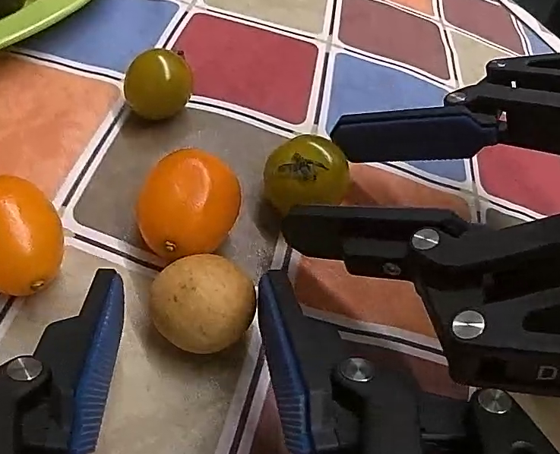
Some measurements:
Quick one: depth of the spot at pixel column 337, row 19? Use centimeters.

~25.0 cm

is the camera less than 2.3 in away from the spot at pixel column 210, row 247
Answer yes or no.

No

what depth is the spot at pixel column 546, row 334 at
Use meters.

~0.080 m

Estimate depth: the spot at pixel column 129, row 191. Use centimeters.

~15.5 cm

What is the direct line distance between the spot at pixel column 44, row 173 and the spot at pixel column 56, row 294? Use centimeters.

~4.9 cm

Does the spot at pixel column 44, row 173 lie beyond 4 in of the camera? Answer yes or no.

Yes

